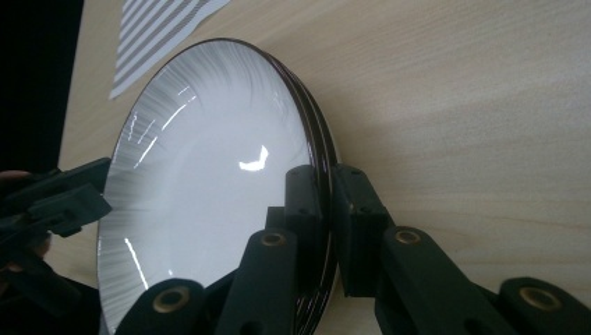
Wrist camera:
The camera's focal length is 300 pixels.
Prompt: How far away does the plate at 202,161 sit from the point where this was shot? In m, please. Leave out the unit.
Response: 0.210

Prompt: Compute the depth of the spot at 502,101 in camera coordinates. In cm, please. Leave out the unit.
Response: 11.4

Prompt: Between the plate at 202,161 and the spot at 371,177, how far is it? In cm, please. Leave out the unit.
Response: 12.0

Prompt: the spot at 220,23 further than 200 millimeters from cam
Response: yes

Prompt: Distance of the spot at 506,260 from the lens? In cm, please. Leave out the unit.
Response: 10.6

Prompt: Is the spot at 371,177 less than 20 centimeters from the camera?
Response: yes

